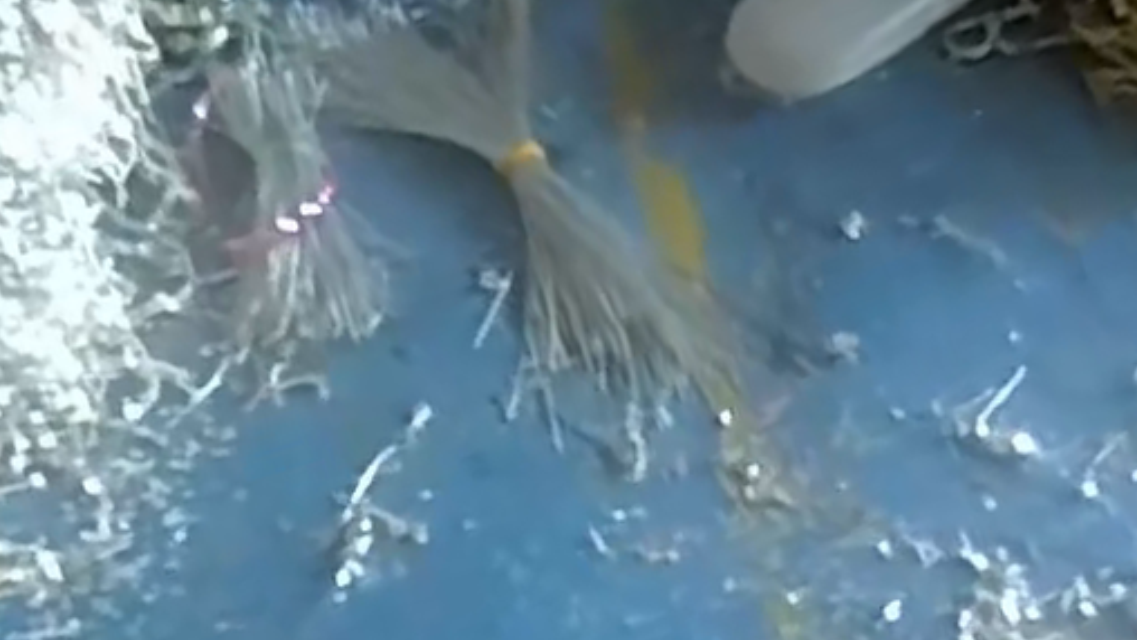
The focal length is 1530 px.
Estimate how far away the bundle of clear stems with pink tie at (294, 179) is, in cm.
61.3
